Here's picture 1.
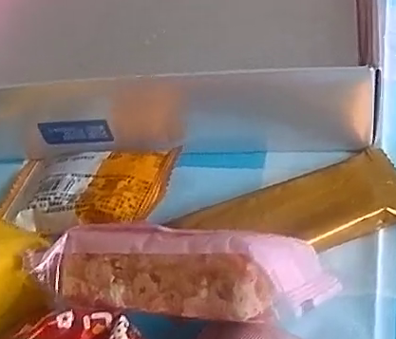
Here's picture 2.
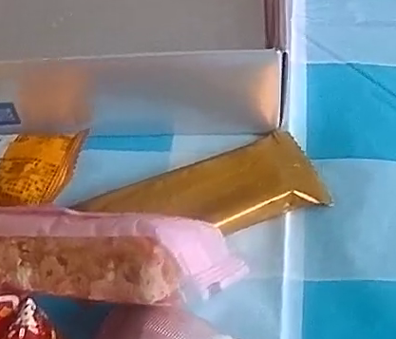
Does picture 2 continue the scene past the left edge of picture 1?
No.
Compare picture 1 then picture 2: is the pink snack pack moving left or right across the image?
Left.
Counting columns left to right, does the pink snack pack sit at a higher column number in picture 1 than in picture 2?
Yes.
